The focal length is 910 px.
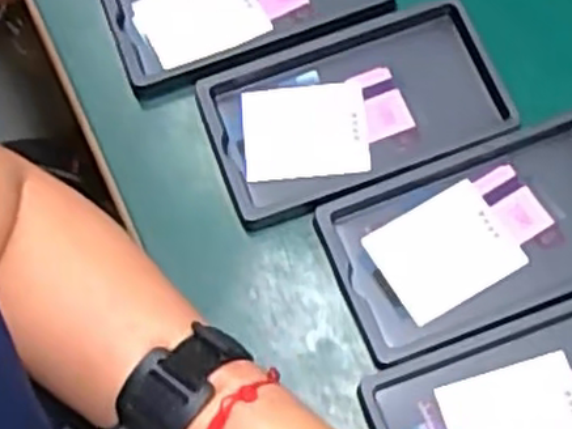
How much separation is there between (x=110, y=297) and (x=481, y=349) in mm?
187

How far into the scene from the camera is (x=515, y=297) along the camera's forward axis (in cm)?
46.5

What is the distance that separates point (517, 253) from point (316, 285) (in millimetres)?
107

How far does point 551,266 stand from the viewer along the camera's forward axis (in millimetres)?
474

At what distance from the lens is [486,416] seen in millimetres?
449

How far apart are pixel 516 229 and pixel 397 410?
0.381 feet

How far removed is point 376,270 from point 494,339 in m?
0.07

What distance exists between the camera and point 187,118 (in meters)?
0.52

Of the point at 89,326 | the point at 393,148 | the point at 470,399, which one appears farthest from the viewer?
the point at 393,148

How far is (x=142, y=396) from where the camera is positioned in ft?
1.25

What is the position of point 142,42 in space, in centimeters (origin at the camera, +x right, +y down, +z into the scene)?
(-8.4, -10.0, 53.5)

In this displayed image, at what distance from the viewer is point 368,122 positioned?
513 mm

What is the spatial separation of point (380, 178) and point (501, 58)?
11.3 centimetres

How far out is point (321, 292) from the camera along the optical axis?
479mm

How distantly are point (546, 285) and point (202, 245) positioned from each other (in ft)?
0.60

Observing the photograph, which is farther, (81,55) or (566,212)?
(81,55)

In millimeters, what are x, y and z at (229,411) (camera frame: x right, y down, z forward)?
(-23, 82, 372)

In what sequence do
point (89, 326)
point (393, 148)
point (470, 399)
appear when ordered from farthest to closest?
1. point (393, 148)
2. point (470, 399)
3. point (89, 326)

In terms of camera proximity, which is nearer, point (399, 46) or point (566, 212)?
point (566, 212)

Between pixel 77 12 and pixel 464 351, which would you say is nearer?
pixel 464 351

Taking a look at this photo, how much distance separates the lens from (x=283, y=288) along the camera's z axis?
48.1 cm

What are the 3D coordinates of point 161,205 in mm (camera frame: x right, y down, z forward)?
(-69, -5, 505)

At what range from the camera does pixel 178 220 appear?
50.1 cm
